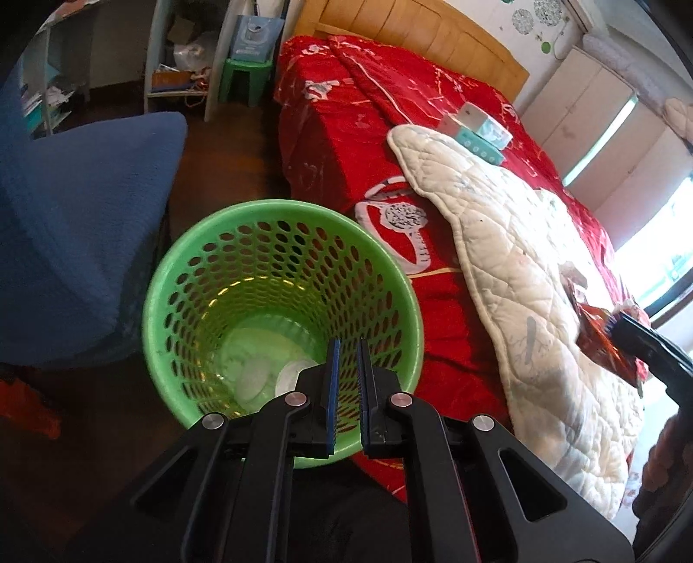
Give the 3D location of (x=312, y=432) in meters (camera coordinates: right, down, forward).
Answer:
(-0.010, 0.043, 0.066)

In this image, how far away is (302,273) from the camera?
0.383 meters

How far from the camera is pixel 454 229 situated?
0.290 metres

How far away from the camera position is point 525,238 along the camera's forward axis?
29.5 cm

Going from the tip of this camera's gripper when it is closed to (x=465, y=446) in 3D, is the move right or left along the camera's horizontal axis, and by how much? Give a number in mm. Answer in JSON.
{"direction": "right", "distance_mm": 33}

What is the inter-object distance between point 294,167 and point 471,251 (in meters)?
0.542

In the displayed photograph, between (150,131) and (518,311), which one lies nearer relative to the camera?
(518,311)

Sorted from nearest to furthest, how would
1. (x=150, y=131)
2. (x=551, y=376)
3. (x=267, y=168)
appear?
(x=551, y=376), (x=150, y=131), (x=267, y=168)

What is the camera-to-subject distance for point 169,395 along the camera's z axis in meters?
0.158

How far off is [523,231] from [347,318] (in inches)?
11.11

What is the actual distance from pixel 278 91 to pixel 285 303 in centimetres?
98.8

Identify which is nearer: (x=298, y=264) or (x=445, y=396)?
(x=445, y=396)

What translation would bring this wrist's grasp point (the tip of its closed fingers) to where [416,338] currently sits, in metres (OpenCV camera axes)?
(0.069, 0.024, 0.129)

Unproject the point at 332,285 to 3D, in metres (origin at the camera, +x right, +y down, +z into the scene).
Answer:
(-0.023, 0.008, 0.375)

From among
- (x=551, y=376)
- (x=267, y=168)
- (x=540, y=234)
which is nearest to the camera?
(x=551, y=376)

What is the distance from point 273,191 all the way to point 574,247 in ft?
3.383

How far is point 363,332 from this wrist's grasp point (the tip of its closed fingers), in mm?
221

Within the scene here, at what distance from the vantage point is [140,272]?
230 mm

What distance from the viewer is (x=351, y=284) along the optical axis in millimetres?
347

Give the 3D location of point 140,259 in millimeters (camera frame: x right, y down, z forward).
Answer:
(-227, -22, 225)

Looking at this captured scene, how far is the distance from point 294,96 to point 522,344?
2.877 feet

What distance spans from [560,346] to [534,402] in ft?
0.219

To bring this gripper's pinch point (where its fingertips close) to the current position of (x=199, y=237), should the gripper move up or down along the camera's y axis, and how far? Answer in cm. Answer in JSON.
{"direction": "up", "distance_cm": 7.7}

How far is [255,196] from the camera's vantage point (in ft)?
2.937

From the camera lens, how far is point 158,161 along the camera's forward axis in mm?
279

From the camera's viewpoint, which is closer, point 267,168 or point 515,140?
point 267,168

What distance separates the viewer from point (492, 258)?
0.266 metres
